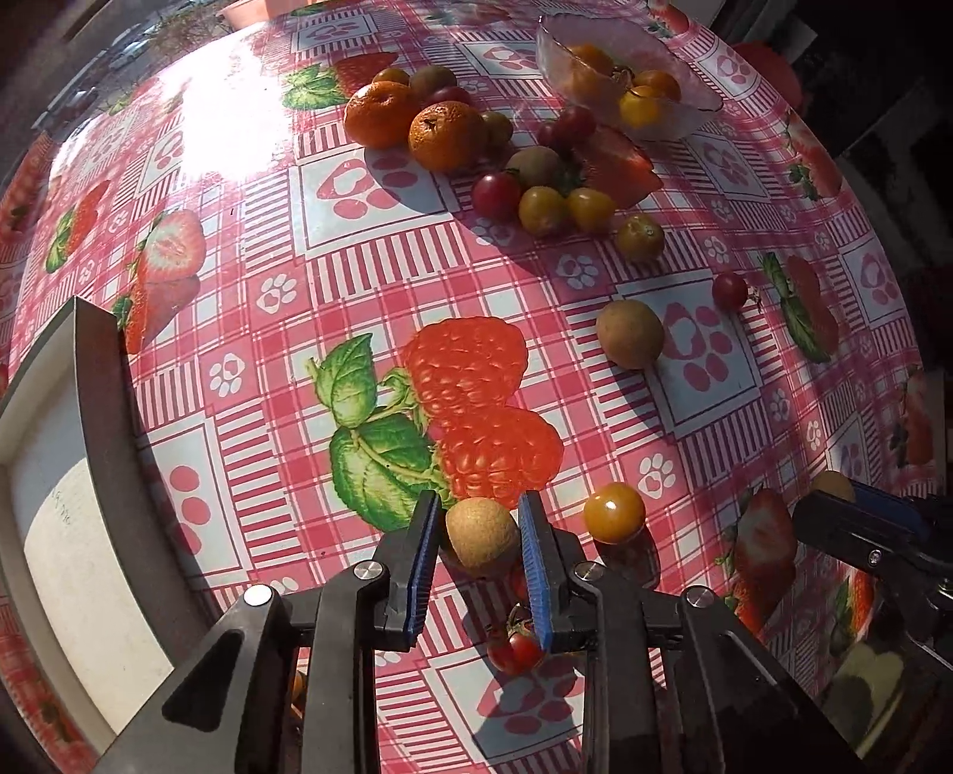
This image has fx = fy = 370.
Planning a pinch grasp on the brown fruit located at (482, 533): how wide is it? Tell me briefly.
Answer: The brown fruit located at (482, 533): about 2.0cm.
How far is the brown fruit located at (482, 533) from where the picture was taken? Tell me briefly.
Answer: Around 10.2cm.
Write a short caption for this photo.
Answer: A robotic gripper works over a sunlit table with small fruits scattered on a pink and white checked tablecloth.
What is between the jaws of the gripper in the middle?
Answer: A small, round, light brown fruit is between its blue-padded jaws.
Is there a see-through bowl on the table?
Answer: Yes, there is a see-through bowl with fruit in it near the far end of the table.
